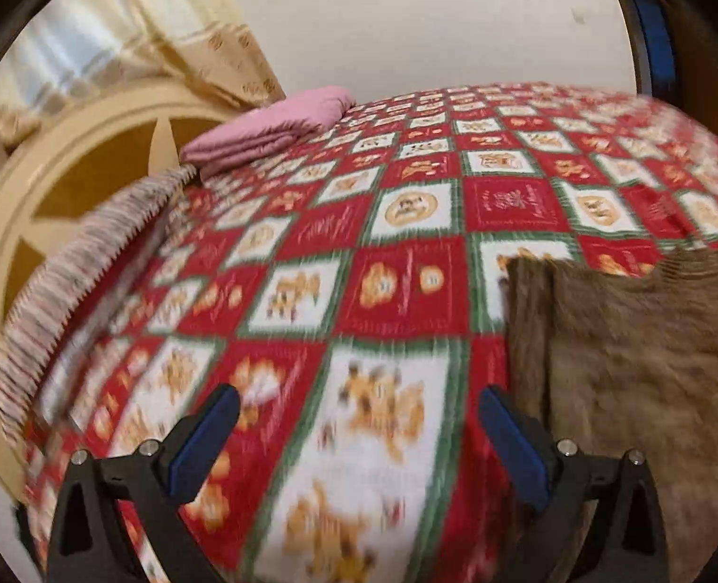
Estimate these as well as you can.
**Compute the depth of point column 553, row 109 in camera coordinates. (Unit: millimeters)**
427 millimeters from the camera.

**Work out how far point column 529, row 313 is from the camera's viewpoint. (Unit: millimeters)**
It's roughly 139 millimeters from the lens.

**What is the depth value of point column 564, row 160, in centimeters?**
Roughly 27.4 centimeters from the viewpoint.

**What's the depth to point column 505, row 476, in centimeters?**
I'd estimate 9.9 centimeters.

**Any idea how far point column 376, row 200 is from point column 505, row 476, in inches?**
About 10.8 inches, straight-line.

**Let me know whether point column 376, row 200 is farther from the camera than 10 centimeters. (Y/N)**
Y.

